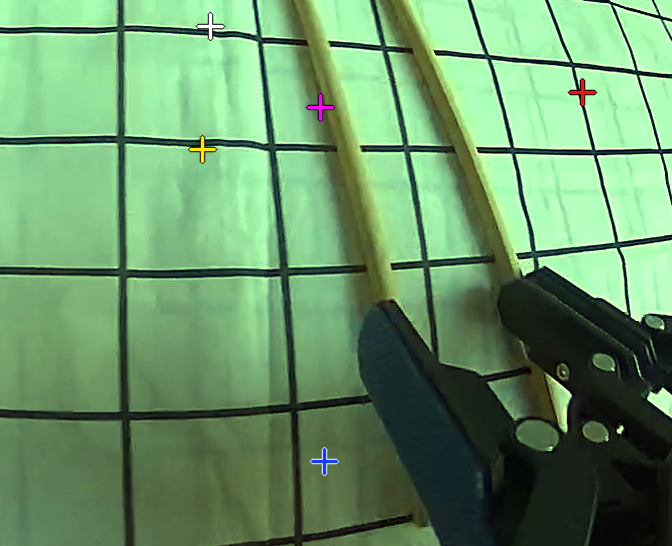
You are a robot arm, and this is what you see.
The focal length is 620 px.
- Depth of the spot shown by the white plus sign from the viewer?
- The spot shown by the white plus sign sits about 18.6 cm away.
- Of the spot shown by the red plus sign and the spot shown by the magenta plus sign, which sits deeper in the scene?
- My answer is the spot shown by the red plus sign.
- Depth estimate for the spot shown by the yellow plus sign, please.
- Looks like 17.6 cm.
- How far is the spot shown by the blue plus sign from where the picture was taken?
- Close to 17.3 cm.
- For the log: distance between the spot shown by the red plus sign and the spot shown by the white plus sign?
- The distance is about 16.2 cm.
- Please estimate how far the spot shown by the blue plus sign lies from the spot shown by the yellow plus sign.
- Just about 9.8 cm.
